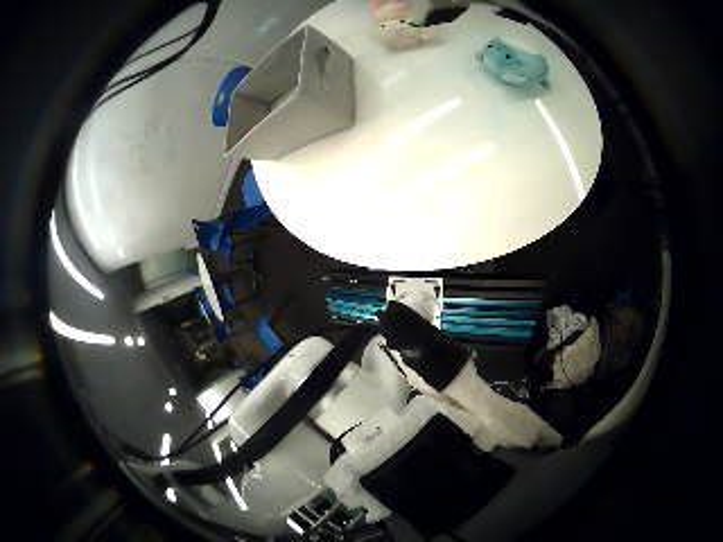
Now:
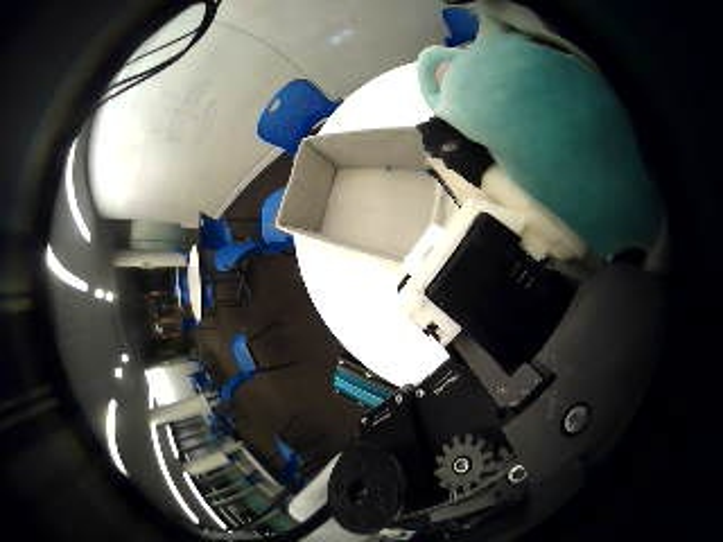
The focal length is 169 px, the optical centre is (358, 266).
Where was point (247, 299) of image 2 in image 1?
[261, 286]
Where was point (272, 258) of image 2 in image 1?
[267, 236]
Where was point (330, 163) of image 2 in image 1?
[263, 103]
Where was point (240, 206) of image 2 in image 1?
[230, 203]
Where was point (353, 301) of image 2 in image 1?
[306, 196]
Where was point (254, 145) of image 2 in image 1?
[219, 144]
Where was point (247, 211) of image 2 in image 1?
[235, 203]
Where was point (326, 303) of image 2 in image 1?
[288, 215]
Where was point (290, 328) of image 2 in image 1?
[305, 298]
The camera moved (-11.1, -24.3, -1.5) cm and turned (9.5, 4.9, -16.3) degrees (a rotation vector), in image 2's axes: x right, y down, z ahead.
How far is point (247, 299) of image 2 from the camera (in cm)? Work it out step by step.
Match in image 1: (261, 286)
Lens distortion: too large to triangulate
Depth ≈ 223.3 cm
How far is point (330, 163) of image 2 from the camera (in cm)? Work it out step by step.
Match in image 1: (263, 103)
Lens distortion: too large to triangulate
Depth ≈ 43.2 cm
